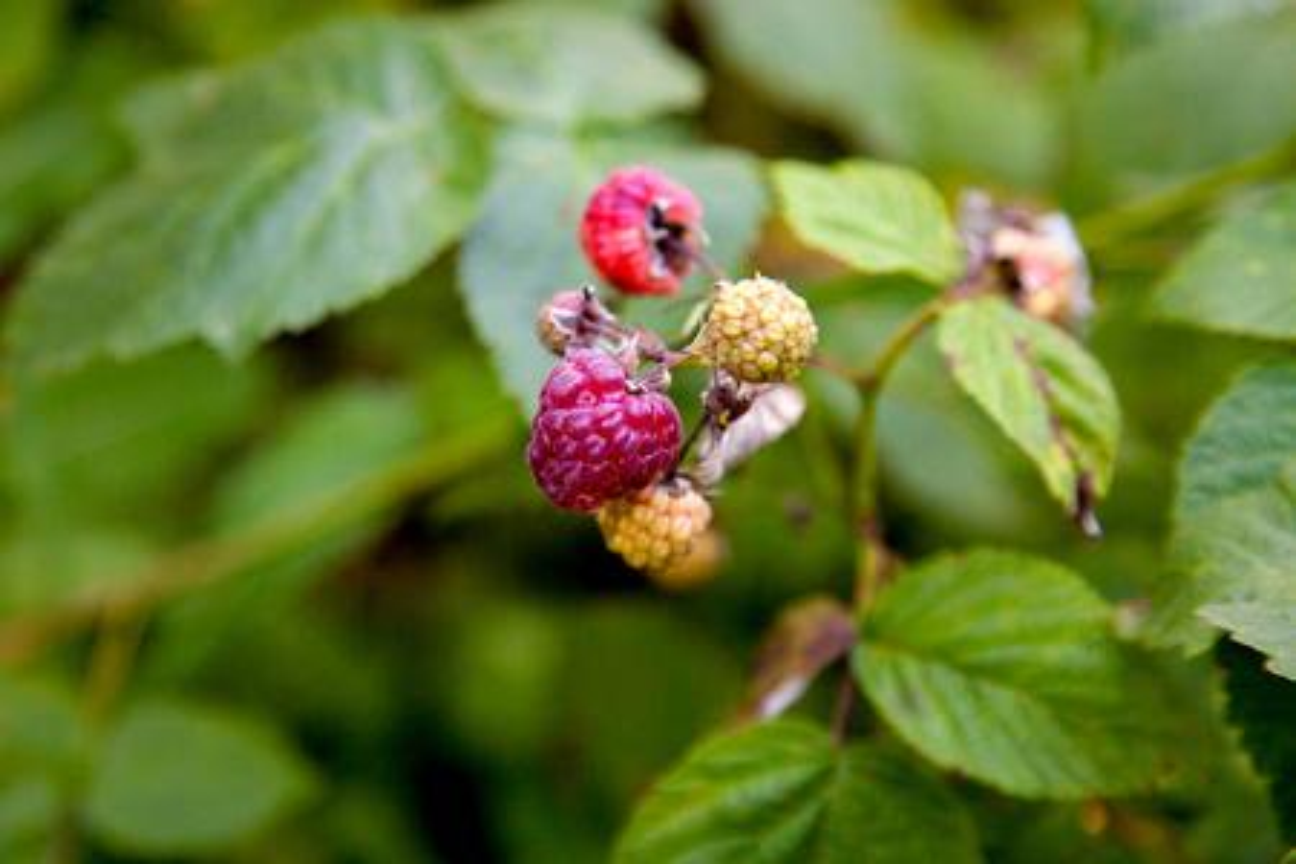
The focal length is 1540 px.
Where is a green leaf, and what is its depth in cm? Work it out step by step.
Location: (1018, 681)
Opposite edges: (871, 612), (1185, 758)
Size in pixels = sqrt((1185 - 871)**2 + (758 - 612)**2) = 346 px
Actual size ~ 4.4 cm
Depth = focal length * actual size / size in pixels = 1540 * 4.4 / 346 = 19.6 cm
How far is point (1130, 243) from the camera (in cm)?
29.2
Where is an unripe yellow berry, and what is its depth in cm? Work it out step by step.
Location: (758, 332)
Opposite edges: (707, 324), (816, 341)
Size in pixels = sqrt((816 - 707)**2 + (341 - 324)**2) = 110 px
Actual size ~ 1.2 cm
Depth = focal length * actual size / size in pixels = 1540 * 1.2 / 110 = 16.8 cm
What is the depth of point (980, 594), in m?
0.20
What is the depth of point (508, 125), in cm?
25.1
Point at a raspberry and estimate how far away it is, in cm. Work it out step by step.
Location: (597, 433)
Opposite edges: (591, 511), (606, 355)
Size in pixels = sqrt((606 - 591)**2 + (511 - 355)**2) = 157 px
Actual size ~ 1.7 cm
Depth = focal length * actual size / size in pixels = 1540 * 1.7 / 157 = 16.7 cm
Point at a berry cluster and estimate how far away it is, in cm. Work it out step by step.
Location: (632, 404)
Opposite edges: (635, 565), (675, 182)
Size in pixels = sqrt((675 - 635)**2 + (565 - 182)**2) = 385 px
Actual size ~ 4.3 cm
Depth = focal length * actual size / size in pixels = 1540 * 4.3 / 385 = 17.2 cm
